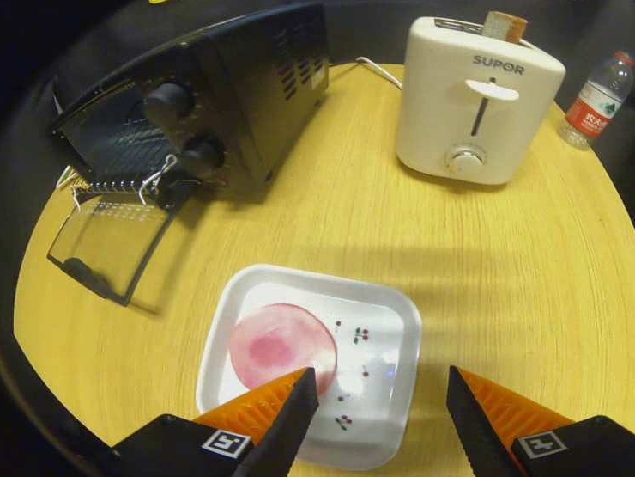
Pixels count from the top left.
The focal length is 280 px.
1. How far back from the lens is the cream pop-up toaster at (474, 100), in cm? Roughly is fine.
The depth is 17 centimeters.
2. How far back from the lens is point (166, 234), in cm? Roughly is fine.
The depth is 28 centimeters.
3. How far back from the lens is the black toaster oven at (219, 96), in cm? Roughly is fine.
The depth is 17 centimeters.
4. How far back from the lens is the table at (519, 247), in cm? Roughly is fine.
The depth is 20 centimeters.
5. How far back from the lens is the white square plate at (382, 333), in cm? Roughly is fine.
The depth is 18 centimeters.
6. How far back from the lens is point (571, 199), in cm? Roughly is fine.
The depth is 22 centimeters.
